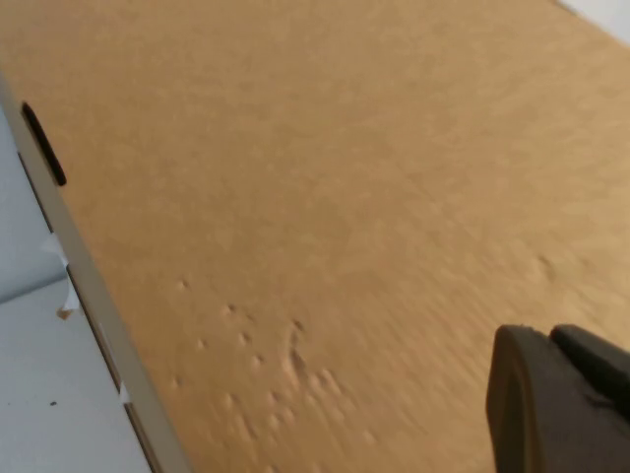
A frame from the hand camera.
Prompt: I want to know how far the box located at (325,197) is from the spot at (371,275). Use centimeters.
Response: 3.7

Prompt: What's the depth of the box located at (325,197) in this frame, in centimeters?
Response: 21.3

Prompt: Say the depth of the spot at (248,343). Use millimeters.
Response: 174

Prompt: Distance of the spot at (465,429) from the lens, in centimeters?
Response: 16.3

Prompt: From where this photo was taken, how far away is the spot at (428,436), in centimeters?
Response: 16.1

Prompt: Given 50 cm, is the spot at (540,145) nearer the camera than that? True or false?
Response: True

